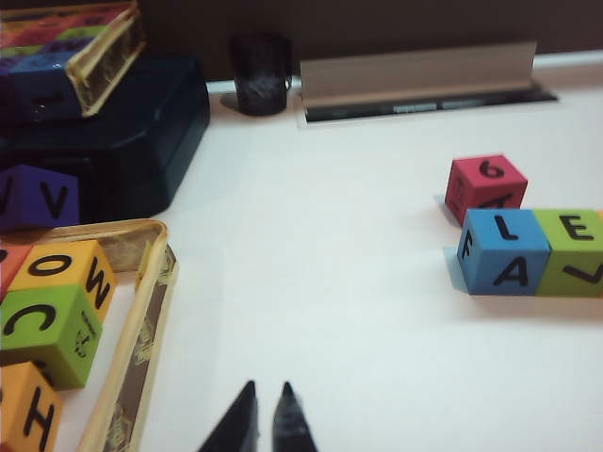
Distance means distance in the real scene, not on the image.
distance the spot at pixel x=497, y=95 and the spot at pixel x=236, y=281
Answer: 513 mm.
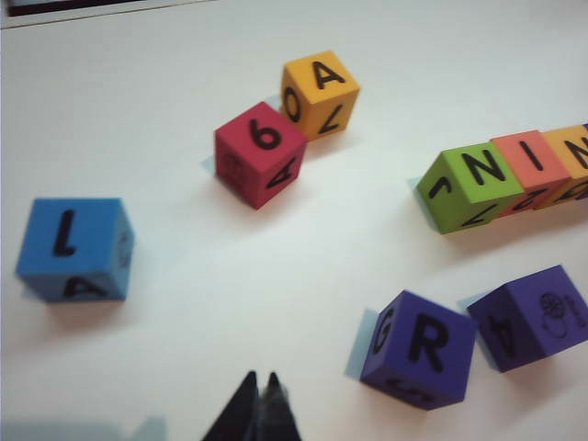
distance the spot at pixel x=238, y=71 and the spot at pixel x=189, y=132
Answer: 93 mm.
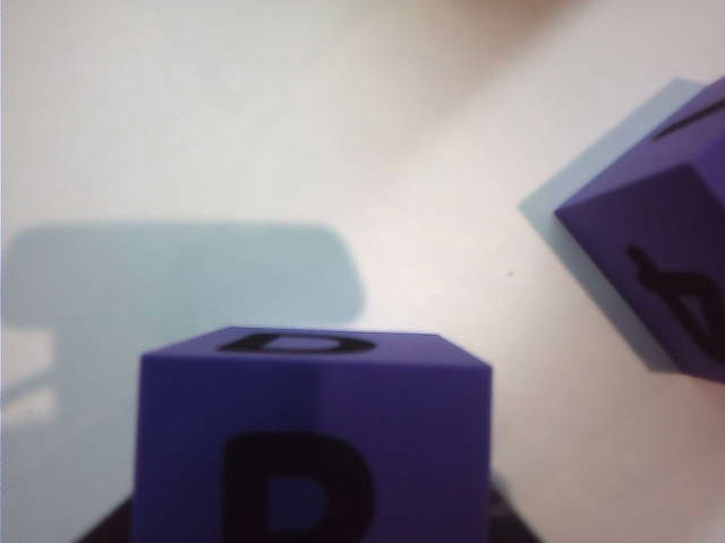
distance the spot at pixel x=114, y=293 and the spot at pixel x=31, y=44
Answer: 63 mm.
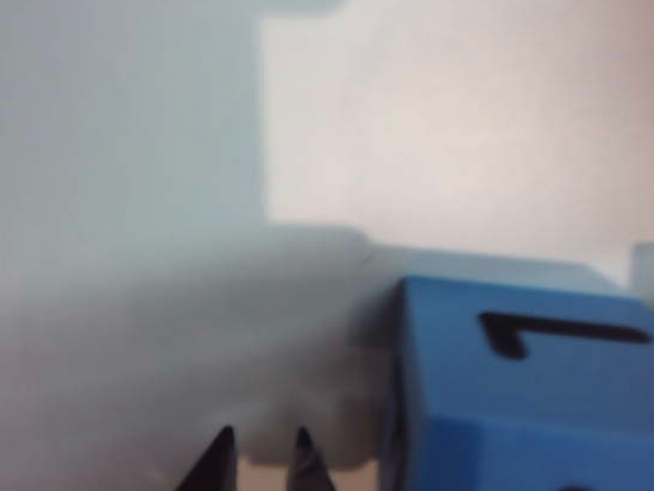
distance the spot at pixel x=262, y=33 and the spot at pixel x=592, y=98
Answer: 66 mm.
